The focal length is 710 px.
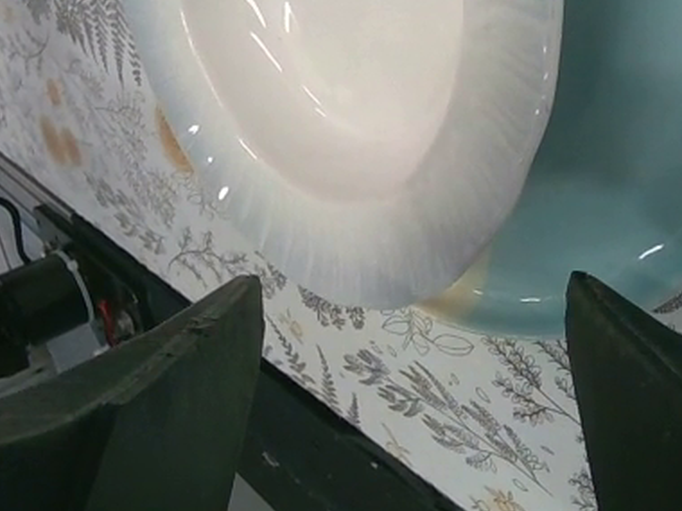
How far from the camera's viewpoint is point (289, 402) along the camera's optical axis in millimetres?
397

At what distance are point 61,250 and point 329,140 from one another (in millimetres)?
423

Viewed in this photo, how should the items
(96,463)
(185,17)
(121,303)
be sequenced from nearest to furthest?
(96,463) → (185,17) → (121,303)

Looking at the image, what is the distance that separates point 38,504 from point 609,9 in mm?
141

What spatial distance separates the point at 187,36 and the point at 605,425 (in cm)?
18.3

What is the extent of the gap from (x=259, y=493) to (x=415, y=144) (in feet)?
1.18

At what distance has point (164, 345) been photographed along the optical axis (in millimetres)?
106

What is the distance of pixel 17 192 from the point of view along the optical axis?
0.68 m

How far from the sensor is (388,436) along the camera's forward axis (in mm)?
319

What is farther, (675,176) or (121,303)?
(121,303)

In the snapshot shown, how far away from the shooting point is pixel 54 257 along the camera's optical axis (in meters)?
0.57

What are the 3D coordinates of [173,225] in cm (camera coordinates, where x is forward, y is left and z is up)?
(41.8, 9.5, 1.8)

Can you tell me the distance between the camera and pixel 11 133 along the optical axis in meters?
0.62

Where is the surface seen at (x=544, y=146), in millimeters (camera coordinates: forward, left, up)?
(178, -53, 29)

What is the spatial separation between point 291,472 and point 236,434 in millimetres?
309

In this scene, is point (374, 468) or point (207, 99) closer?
point (207, 99)

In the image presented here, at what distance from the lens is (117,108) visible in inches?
16.29

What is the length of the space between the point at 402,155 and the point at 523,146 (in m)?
0.06

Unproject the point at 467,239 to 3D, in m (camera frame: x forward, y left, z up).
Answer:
(0.150, -0.027, 0.004)

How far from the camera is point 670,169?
0.15m

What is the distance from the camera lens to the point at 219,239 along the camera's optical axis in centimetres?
37.5

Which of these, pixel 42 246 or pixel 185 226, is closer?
pixel 185 226

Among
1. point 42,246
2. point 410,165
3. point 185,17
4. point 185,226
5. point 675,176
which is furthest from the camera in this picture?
point 42,246
